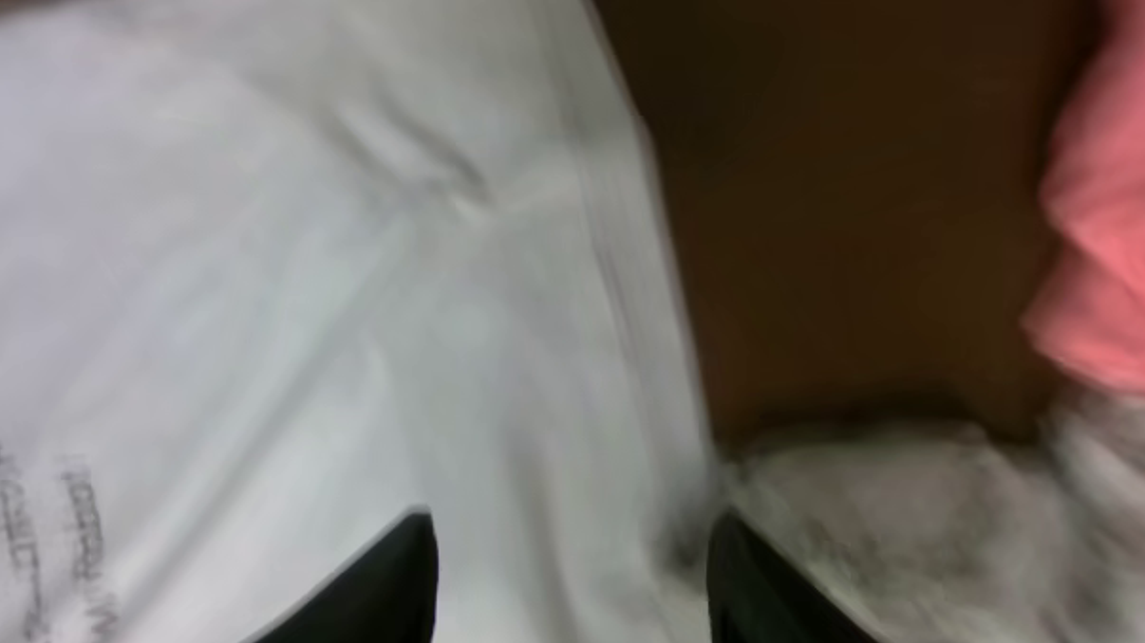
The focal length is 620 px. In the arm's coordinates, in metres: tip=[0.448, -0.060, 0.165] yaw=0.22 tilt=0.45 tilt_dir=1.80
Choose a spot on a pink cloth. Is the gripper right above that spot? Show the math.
Pink cloth: at (1106, 317)
Going straight down, the gripper lands at: (575, 420)
Offset right in the image ≈ 0.224 m
Offset up in the image ≈ 0.047 m
Image right, in the arm's axes = (cos(yaw), sin(yaw)) = (cos(0.22), sin(0.22)) = (0.976, 0.218)
Image up, in the arm's axes = (-sin(yaw), cos(yaw)) = (-0.218, 0.976)
Move = offset right × image right + offset up × image up = 0.224 × (0.976, 0.218) + 0.047 × (-0.218, 0.976) = (0.208, 0.095) m
Target = tip + move = (0.448, -0.060) + (0.208, 0.095) = (0.656, 0.035) m
Distance to move = √(0.208² + 0.095²) = 0.229 m
Lined up (within 0.02 m)? 0.229 ≥ 0.02, so no
